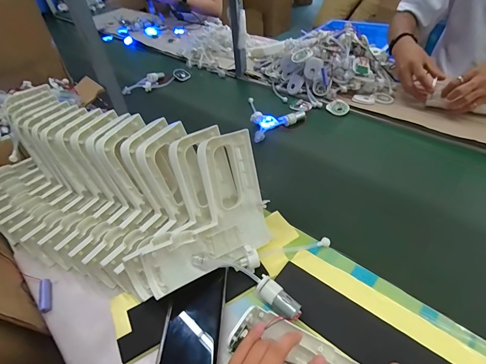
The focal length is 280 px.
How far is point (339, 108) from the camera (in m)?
0.75
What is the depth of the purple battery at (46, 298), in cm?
42.5
